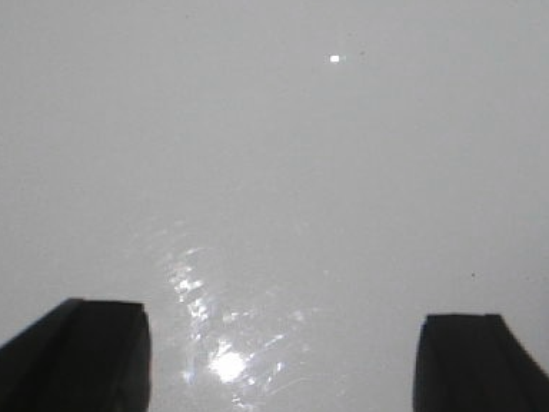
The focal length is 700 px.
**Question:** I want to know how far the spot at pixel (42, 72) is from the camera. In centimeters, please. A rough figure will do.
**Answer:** approximately 61 cm

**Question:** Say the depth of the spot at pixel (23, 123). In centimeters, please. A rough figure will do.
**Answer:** approximately 57 cm

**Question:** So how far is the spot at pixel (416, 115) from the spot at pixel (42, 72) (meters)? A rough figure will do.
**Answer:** approximately 0.32 m

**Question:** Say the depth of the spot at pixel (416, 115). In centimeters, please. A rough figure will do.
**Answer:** approximately 54 cm

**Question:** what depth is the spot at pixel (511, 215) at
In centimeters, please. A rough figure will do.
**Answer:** approximately 47 cm

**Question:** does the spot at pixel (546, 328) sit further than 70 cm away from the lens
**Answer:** no

